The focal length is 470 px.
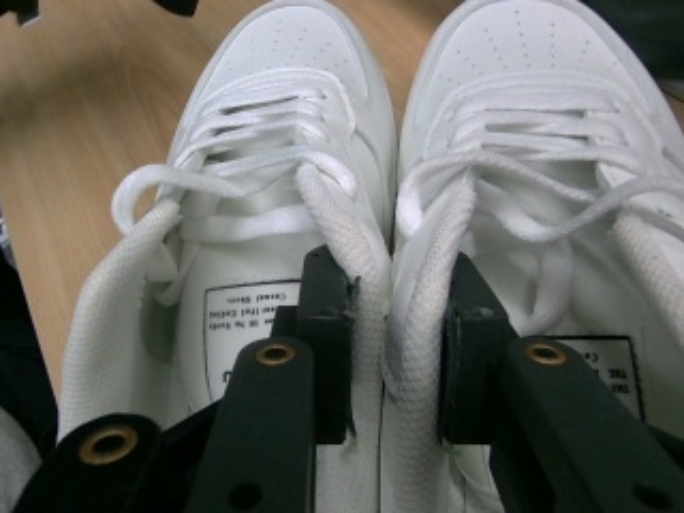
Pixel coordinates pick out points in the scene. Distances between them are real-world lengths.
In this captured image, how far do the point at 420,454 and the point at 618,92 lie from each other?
14.4 centimetres

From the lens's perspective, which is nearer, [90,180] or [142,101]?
[90,180]

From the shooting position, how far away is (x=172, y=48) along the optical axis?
34.5 centimetres

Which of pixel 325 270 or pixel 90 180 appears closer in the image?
pixel 325 270

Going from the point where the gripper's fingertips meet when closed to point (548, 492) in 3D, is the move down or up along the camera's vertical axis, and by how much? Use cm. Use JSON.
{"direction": "down", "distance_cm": 2.5}

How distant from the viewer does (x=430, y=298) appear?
0.087 meters

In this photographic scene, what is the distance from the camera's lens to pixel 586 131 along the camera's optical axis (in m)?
0.140

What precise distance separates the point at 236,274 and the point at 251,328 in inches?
0.99

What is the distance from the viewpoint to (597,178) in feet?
0.429

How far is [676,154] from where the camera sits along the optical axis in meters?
0.138

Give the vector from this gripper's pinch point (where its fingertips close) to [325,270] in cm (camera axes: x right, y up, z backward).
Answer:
(-1.3, 0.3, 1.2)

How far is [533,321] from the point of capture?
0.130m

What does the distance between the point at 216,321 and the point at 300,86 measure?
0.093 metres

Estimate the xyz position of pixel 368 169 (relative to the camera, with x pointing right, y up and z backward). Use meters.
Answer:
(0.010, 0.032, -0.173)

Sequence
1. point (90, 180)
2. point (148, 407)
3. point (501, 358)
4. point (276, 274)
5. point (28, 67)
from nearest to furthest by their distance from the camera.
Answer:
point (501, 358)
point (148, 407)
point (276, 274)
point (90, 180)
point (28, 67)

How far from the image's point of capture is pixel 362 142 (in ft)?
0.591

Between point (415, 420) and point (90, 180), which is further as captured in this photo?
point (90, 180)

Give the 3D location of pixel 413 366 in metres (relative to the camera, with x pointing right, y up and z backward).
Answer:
(0.013, -0.020, -0.086)

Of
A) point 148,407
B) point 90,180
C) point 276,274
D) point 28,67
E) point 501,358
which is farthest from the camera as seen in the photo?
point 28,67

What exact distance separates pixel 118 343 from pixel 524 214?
0.108m

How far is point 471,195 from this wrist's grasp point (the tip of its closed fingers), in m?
0.031

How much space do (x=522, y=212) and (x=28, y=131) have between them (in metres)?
0.361

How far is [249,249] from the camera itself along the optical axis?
162 millimetres

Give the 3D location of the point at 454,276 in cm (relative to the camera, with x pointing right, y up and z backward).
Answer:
(2.3, -0.4, -9.4)

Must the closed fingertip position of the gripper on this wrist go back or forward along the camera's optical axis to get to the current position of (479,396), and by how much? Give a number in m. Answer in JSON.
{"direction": "back", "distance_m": 0.033}

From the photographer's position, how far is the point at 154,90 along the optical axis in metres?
0.328

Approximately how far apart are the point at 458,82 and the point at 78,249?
23.8 cm
